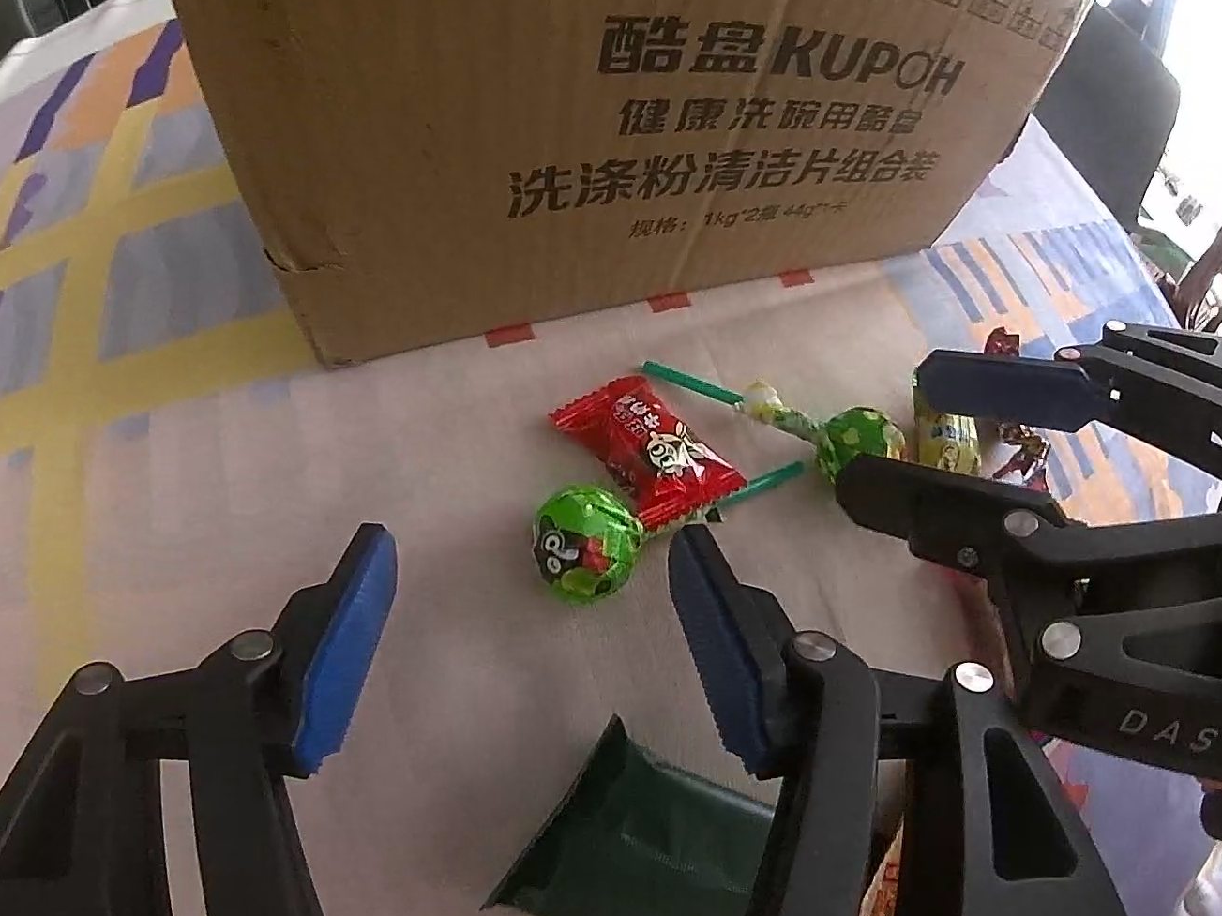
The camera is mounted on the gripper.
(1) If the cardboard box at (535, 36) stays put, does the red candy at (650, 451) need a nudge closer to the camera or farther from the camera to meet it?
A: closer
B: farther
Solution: A
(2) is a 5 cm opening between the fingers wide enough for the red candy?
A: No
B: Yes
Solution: B
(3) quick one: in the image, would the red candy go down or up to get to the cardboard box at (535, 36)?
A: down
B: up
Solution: B
